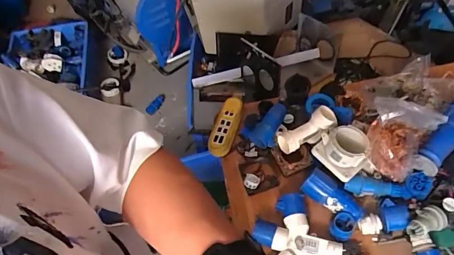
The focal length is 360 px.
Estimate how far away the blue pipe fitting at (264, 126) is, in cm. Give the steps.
Edge pixels: (243, 136), (285, 106)
Actual size ≈ 13.0 cm
Size in pixels = √((285 − 243)² + (136 − 106)²) = 52 px
Depth = focal length × actual size / size in pixels = 360 × 13.0 / 52 = 90.0 cm
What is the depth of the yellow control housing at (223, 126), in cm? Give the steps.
Edge pixels: (236, 96), (215, 156)
Actual size ≈ 17.0 cm
Size in pixels = √((236 − 215)² + (156 − 96)²) = 64 px
Depth = focal length × actual size / size in pixels = 360 × 17.0 / 64 = 95.6 cm
